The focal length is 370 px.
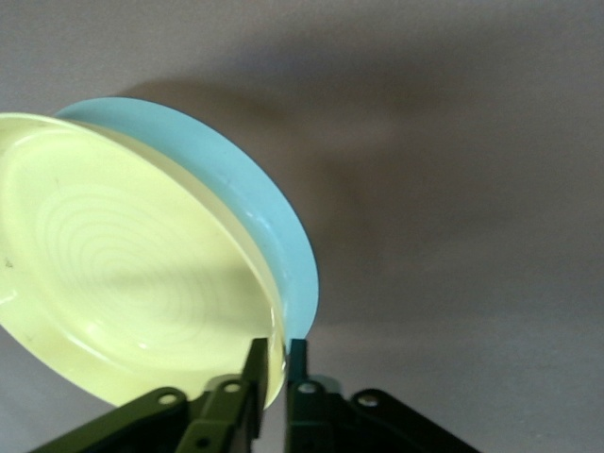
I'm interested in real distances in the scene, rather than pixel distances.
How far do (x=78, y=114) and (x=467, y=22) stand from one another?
15.0 centimetres

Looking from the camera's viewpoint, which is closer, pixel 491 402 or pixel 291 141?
pixel 291 141

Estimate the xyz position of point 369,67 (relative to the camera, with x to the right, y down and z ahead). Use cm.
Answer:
(2.4, -5.9, 13.3)

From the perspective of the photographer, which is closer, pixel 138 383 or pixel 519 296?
pixel 519 296

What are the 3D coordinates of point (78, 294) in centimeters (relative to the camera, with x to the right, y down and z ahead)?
(-12.3, 3.6, 19.7)

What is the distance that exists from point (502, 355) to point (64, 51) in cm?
25.5

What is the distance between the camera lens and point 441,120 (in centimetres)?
13.5

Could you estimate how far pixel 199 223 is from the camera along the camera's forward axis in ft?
0.485

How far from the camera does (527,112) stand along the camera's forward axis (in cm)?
12.6

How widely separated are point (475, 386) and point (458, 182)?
120 mm

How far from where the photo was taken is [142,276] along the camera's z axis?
17.7cm

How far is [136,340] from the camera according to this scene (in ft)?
0.665

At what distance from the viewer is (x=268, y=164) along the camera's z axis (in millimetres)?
165

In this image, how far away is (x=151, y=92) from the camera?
0.164 meters

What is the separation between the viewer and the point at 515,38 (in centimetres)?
11.7

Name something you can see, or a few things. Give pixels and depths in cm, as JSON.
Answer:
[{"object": "yellow plate", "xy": [124, 274], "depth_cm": 17.9}, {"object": "green plate", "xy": [132, 255], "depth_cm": 17.1}]

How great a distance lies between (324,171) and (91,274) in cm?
13.0

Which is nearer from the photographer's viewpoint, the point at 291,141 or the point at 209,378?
the point at 291,141
